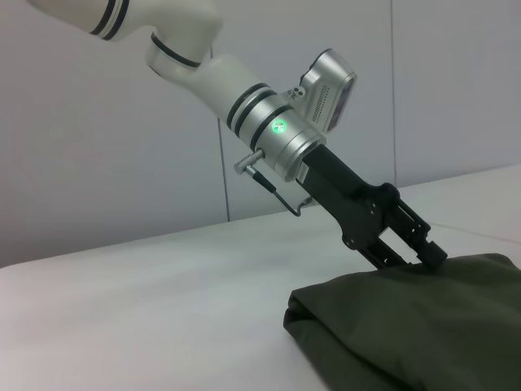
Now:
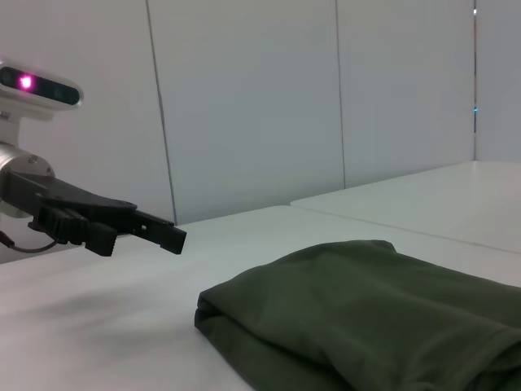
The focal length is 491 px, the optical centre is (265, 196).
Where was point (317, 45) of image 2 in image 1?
[370, 44]
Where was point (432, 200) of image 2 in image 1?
[488, 202]
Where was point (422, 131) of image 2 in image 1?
[477, 131]
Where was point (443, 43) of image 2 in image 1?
[500, 41]
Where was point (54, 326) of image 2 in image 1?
[125, 312]
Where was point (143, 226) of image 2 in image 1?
moved
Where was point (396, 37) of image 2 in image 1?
[451, 36]
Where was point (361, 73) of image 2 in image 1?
[414, 72]
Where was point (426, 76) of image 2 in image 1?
[482, 75]
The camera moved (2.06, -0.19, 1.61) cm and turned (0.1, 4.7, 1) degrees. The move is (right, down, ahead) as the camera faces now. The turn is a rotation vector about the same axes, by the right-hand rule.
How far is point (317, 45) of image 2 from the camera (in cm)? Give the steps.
Same point in image 1: (370, 44)
Lens distortion: small
Corrected for the turn = (370, 44) rotated by (-0.1, -4.7, -1) degrees = (326, 46)
Parallax in x = 326 - 317 = 9 px, too small to triangulate
Depth ≈ 103.4 cm
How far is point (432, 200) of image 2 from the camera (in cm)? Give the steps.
Same point in image 1: (488, 202)
Lens distortion: small
Corrected for the turn = (488, 202) rotated by (-0.1, -4.7, -1) degrees = (441, 199)
Parallax in x = 441 - 432 = 9 px, too small to triangulate
Depth ≈ 89.2 cm
